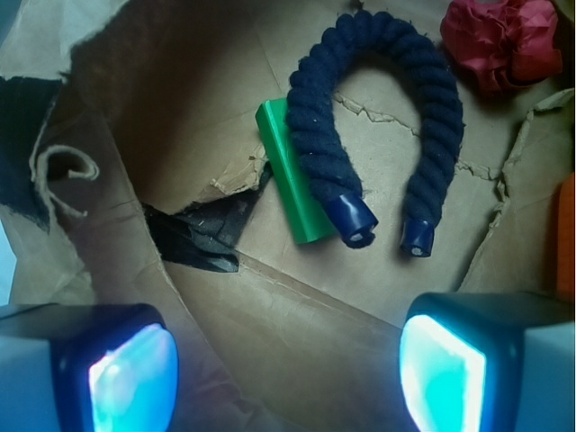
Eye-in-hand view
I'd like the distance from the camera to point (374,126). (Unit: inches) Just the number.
5.8
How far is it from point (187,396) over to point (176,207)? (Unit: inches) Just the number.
3.4
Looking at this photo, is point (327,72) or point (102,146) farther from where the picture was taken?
point (102,146)
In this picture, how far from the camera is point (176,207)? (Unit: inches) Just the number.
5.5
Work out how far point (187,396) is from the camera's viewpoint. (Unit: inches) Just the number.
5.2
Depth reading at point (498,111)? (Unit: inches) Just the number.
5.8
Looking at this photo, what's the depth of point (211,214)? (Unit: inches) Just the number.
5.4
